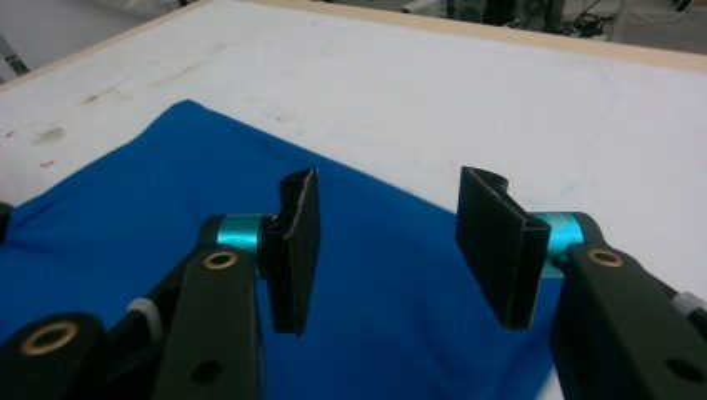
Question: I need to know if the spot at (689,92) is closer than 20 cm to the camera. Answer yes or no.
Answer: no

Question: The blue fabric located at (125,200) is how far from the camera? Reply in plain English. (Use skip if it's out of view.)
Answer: The depth at the blue fabric located at (125,200) is 25.5 cm.

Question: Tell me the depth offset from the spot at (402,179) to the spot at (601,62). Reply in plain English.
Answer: The depth gap between the spot at (402,179) and the farther spot at (601,62) is 6.9 cm.

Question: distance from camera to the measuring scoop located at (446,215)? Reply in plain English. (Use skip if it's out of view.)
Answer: skip

